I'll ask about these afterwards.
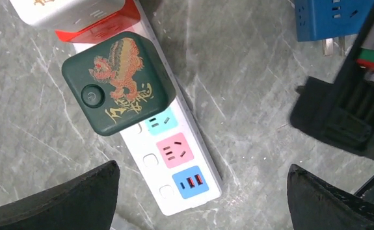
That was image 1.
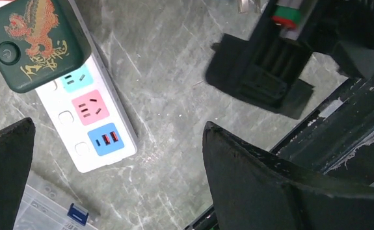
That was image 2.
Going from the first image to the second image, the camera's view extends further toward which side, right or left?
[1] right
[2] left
1

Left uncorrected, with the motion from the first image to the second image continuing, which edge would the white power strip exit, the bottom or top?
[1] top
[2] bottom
1

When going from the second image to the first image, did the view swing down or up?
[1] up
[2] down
1

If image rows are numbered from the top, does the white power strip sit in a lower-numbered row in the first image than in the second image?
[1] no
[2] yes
1

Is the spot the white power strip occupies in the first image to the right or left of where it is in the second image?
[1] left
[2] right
2

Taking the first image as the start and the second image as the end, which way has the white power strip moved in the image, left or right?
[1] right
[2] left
2

